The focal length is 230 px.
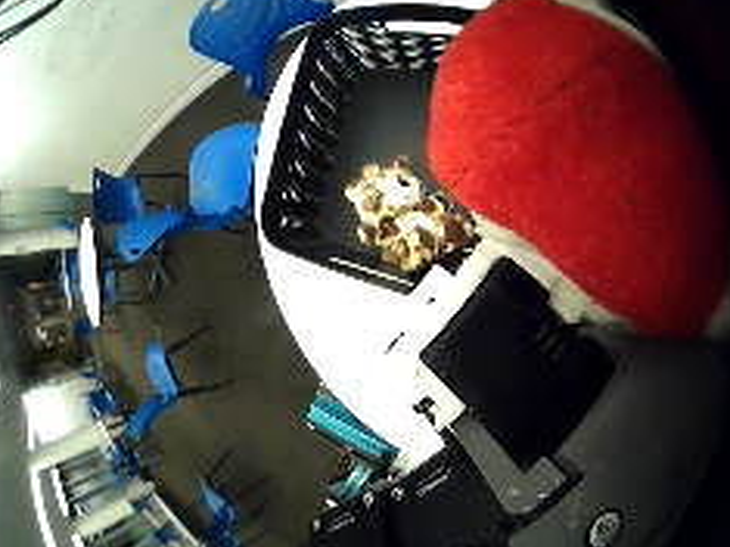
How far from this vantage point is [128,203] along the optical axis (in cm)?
105.7

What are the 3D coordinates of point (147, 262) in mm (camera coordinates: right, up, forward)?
(-2466, 200, 1953)

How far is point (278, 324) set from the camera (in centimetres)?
146.8

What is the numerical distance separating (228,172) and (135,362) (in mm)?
3657

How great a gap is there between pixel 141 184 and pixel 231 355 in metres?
2.56

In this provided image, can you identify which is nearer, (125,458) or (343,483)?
(343,483)

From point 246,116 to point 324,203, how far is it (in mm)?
1771

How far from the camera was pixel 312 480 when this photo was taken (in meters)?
1.43

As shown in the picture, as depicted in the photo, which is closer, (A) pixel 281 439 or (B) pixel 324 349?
(B) pixel 324 349

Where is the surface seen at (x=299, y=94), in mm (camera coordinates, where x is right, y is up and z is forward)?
(-71, 237, 257)

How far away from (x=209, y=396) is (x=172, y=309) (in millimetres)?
995

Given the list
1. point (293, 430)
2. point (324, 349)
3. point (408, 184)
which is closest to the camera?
point (408, 184)

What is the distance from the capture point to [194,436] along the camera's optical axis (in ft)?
6.17

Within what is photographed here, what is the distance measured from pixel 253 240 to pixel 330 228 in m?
1.34

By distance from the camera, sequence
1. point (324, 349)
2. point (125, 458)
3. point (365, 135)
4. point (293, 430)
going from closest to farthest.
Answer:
point (365, 135), point (324, 349), point (293, 430), point (125, 458)

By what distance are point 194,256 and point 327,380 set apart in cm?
195.9

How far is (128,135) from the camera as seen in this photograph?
167.0cm

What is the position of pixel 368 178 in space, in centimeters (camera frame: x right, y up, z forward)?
(0.8, 12.8, 31.0)

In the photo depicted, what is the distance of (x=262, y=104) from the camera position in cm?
144.6

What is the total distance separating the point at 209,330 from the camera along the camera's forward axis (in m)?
1.67

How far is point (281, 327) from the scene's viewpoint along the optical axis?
4.800 ft

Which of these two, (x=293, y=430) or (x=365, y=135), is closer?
(x=365, y=135)

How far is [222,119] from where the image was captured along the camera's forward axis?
5.147ft
